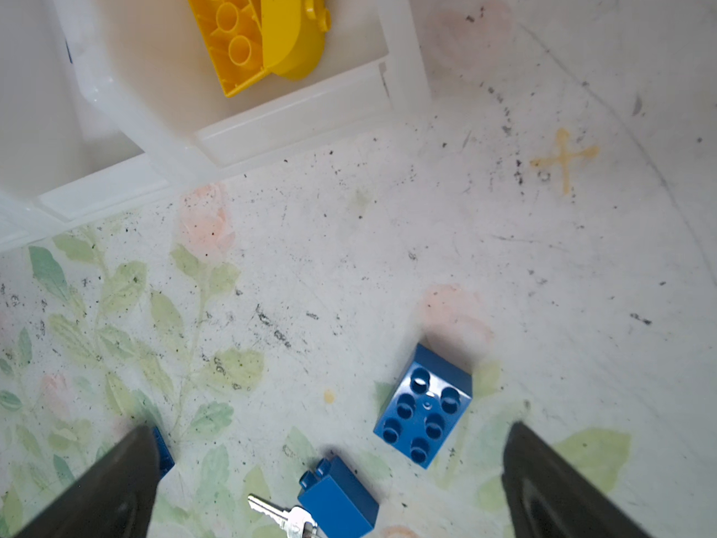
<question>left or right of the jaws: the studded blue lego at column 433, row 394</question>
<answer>Right.</answer>
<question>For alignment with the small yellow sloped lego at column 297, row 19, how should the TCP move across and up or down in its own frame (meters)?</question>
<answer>0.016m to the left, 0.092m up.</answer>
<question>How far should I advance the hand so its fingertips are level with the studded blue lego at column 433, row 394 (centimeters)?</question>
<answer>Approximately 6.8cm.</answer>
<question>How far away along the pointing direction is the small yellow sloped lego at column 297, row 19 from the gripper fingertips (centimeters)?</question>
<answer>Approximately 11.8cm.</answer>
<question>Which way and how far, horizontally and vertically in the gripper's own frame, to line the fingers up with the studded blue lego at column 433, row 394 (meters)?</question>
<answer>0.050m to the right, 0.063m down.</answer>
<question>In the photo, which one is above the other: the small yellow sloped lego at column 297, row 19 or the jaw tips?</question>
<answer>The small yellow sloped lego at column 297, row 19.</answer>
